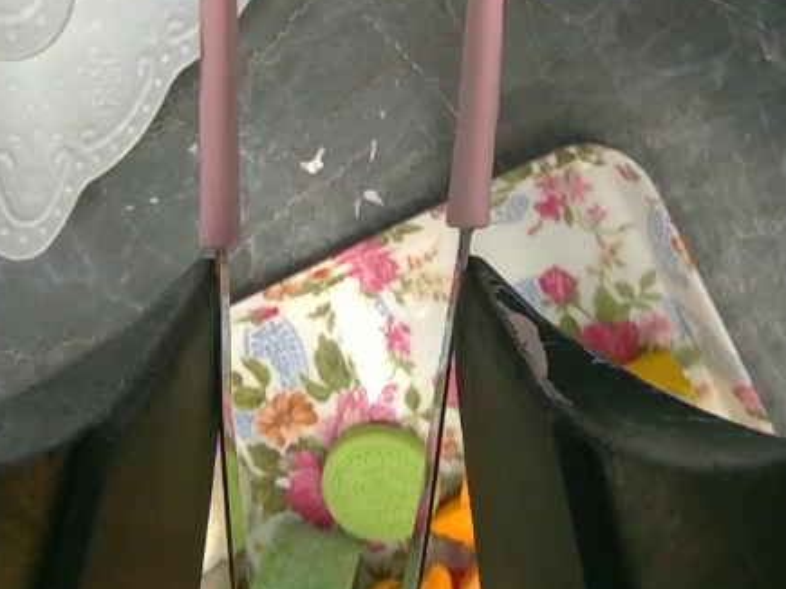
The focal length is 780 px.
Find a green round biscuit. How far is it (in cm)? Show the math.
Location: (373, 470)
Endpoints: (373, 425), (373, 541)
Apparent size = 541 - 425 = 116 px
True size: about 4.5 cm
Depth = focal length * true size / apparent size = 780 * 4.5 / 116 = 30.3 cm
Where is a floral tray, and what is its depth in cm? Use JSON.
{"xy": [340, 329], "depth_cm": 29.3}
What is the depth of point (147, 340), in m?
0.104
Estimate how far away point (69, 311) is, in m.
0.314
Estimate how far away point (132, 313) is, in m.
0.310
